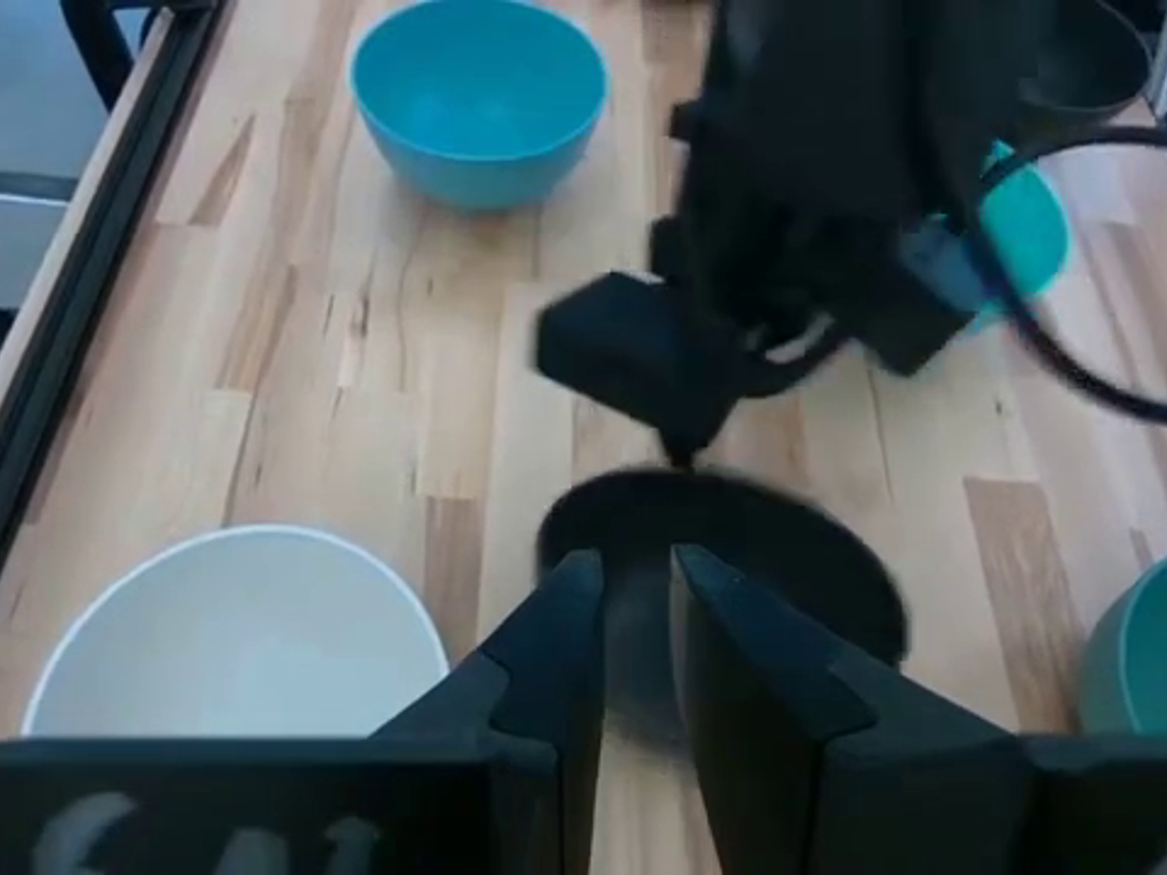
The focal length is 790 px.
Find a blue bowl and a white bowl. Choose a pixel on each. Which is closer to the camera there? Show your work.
Blue bowl: pixel (480, 74), depth ≈ 51.7 cm
White bowl: pixel (263, 635), depth ≈ 34.8 cm
Comparison: 34.8 < 51.7
Closer to the camera: white bowl
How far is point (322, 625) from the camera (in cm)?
34.8
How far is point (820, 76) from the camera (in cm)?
16.8
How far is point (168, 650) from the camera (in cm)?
32.5
